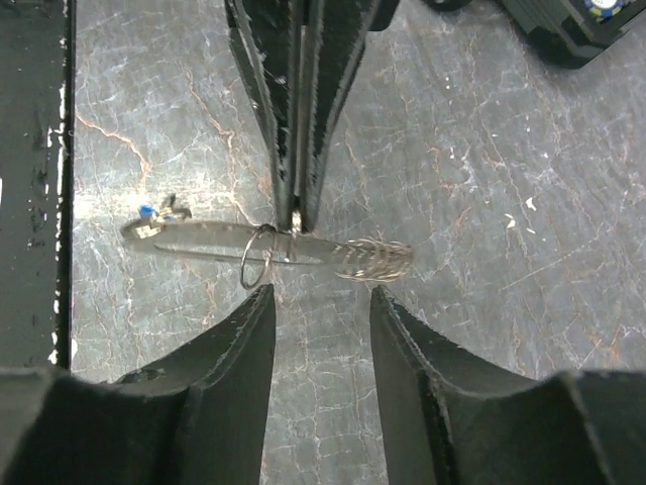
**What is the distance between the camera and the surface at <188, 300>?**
0.306 meters

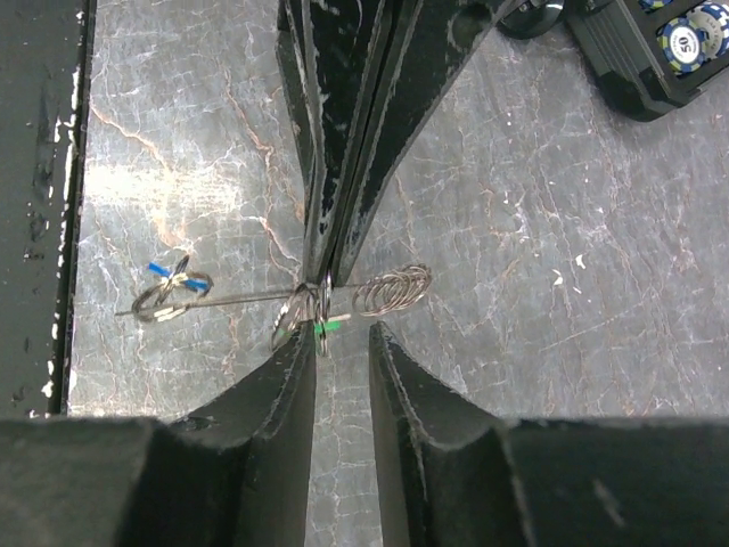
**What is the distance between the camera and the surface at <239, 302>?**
0.308 meters

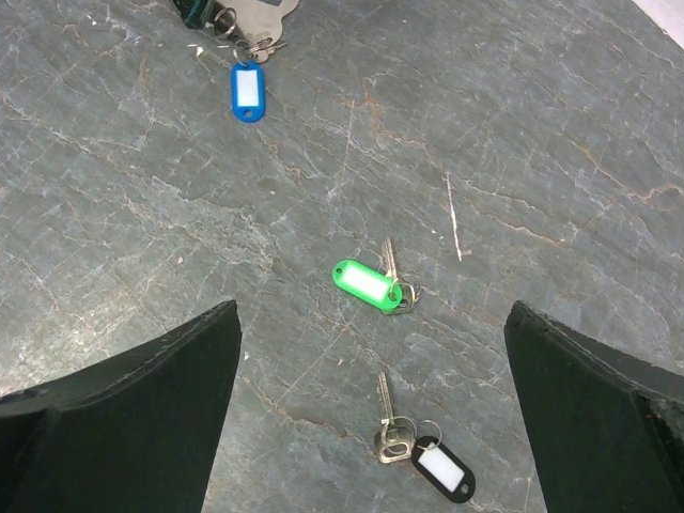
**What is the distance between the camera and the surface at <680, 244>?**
0.353 meters

